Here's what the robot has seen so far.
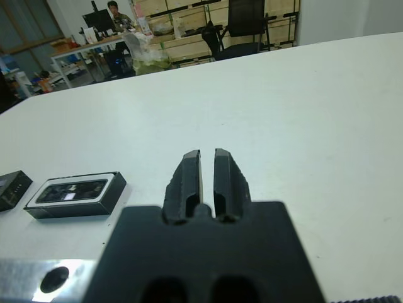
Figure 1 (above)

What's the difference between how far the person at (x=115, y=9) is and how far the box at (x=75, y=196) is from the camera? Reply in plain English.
Measured from the camera, the person at (x=115, y=9) sits behind the box at (x=75, y=196) by 3.016 m.
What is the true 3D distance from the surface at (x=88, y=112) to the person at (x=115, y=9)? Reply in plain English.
The 3D distance between the surface at (x=88, y=112) and the person at (x=115, y=9) comes to 3.972 m.
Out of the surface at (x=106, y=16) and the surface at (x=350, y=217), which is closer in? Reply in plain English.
In the depth comparison of the surface at (x=106, y=16) and the surface at (x=350, y=217), the closer one is the surface at (x=350, y=217).
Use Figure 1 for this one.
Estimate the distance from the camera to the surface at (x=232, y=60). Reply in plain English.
The camera is separated from the surface at (x=232, y=60) by 0.585 m.
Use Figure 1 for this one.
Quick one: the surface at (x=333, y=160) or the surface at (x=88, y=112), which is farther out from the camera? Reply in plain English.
When the surface at (x=88, y=112) and the surface at (x=333, y=160) are compared by camera distance, the farther is the surface at (x=88, y=112).
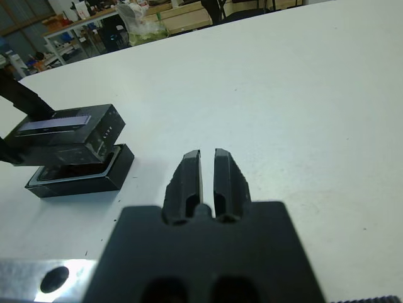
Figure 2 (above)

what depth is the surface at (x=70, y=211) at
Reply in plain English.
Seen from the camera, the surface at (x=70, y=211) lies at a depth of 0.188 m.
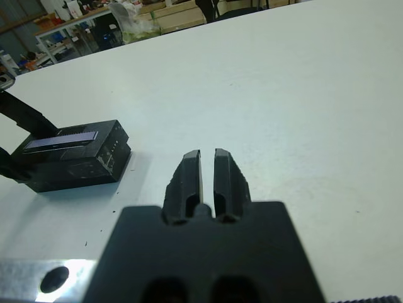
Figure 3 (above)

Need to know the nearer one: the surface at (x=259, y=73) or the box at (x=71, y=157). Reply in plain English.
Comparing the surface at (x=259, y=73) with the box at (x=71, y=157), the nearer to the camera is the box at (x=71, y=157).
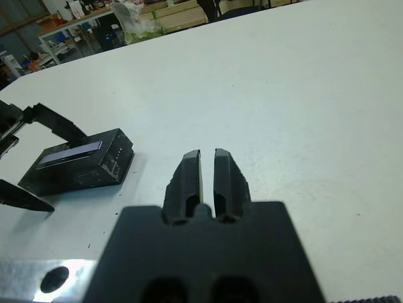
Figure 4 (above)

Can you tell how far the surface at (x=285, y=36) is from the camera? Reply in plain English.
The camera's distance to the surface at (x=285, y=36) comes out to 0.366 m.
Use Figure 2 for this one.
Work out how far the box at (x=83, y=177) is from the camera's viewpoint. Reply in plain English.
Measured from the camera, the box at (x=83, y=177) is 0.185 m away.
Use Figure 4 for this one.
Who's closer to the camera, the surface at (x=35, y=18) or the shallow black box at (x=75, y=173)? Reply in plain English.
Of the surface at (x=35, y=18) and the shallow black box at (x=75, y=173), the shallower in depth is the shallow black box at (x=75, y=173).
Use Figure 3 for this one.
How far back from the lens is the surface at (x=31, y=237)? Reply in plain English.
The range from the camera to the surface at (x=31, y=237) is 0.171 m.
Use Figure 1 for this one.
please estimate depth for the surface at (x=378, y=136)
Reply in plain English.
The estimated depth of the surface at (x=378, y=136) from the camera is 0.223 m.
